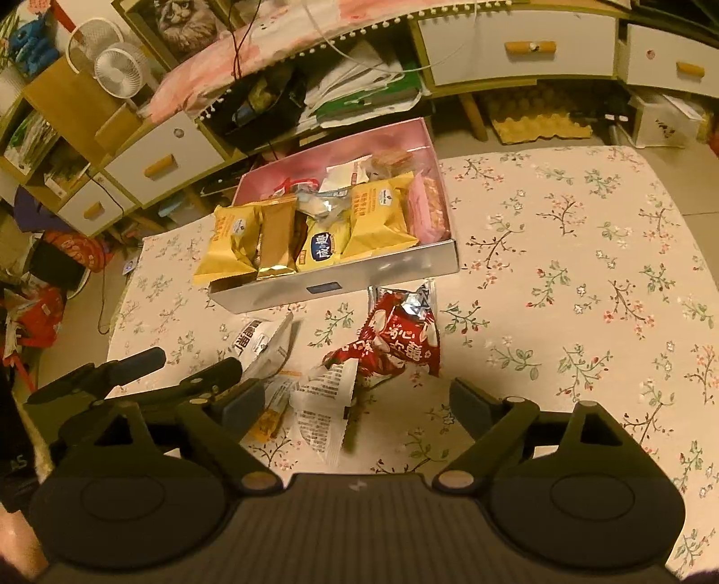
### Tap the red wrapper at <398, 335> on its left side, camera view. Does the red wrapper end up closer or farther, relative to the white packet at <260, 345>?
Farther

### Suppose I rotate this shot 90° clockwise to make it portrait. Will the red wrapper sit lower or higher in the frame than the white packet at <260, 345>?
Lower

